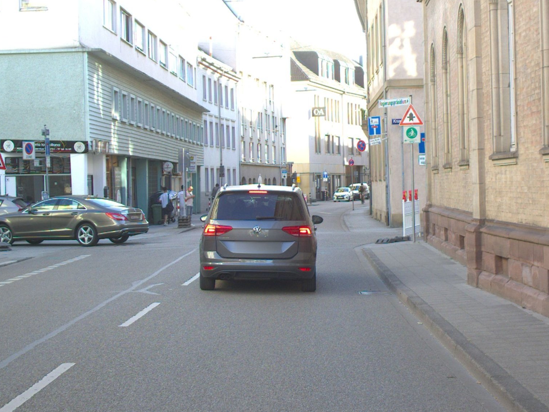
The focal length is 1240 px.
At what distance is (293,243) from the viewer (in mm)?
17887

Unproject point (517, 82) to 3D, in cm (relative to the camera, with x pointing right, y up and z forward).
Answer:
(319, 161, 1627)

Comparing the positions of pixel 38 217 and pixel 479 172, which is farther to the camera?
pixel 38 217

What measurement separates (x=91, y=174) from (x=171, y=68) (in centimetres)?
1993

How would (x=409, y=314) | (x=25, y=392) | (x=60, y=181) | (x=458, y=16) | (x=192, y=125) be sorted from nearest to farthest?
(x=25, y=392) → (x=409, y=314) → (x=458, y=16) → (x=60, y=181) → (x=192, y=125)

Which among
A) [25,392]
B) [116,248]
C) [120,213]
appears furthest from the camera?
[120,213]

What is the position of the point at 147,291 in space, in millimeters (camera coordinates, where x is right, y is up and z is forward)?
(-1884, -1251, 18322)

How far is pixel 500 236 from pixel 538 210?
1.92 meters

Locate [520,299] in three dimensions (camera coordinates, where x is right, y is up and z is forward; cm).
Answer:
(297, -112, 1497)

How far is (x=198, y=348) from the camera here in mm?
11887

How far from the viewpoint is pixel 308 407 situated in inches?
346

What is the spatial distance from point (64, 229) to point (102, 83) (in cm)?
929

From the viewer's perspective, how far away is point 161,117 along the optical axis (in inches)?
2212

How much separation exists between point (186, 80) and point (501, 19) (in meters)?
51.9

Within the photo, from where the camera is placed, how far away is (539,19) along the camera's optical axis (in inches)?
562

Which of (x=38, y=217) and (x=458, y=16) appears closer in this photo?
(x=458, y=16)

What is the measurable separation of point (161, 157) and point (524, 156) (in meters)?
44.5

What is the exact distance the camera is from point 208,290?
18777 mm

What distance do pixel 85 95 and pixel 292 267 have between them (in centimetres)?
2600

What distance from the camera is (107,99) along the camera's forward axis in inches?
1716

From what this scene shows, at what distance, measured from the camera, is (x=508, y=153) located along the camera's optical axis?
16302mm

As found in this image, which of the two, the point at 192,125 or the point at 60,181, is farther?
the point at 192,125

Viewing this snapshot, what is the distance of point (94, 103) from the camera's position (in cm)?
4241
